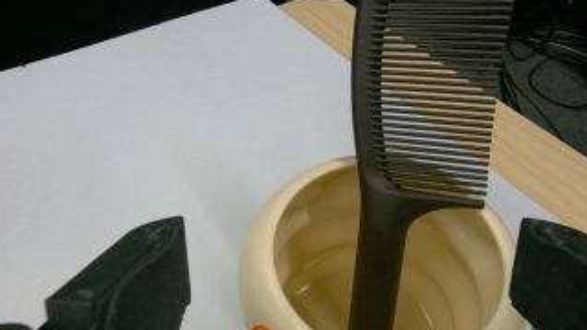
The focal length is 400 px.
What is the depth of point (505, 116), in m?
0.35
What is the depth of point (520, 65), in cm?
151.9
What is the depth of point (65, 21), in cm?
56.9
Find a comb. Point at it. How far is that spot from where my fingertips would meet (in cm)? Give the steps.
Where the fingertips would meet: pixel (348, 235), depth ≈ 11.2 cm
Comb: pixel (430, 43), depth ≈ 9.9 cm
Forward = object depth − fingertip depth = 9.9 − 11.2 = -1.3 cm
Right of the fingertips ≈ 1.9 cm
Down from the fingertips ≈ -4.9 cm
Straight-line distance = √(forward² + right² + down²) = √((-1.3)² + 1.9² + (-4.9)²) = 5.4 cm
